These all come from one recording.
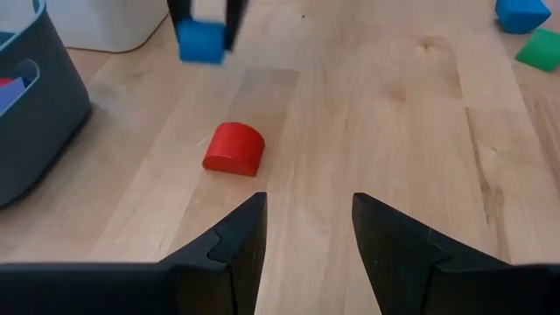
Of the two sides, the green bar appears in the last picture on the right.
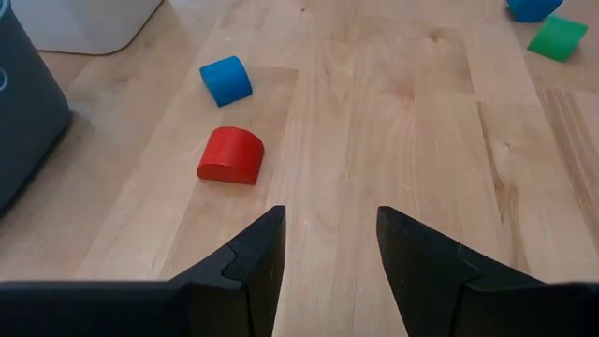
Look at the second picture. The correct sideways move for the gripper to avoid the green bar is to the left.
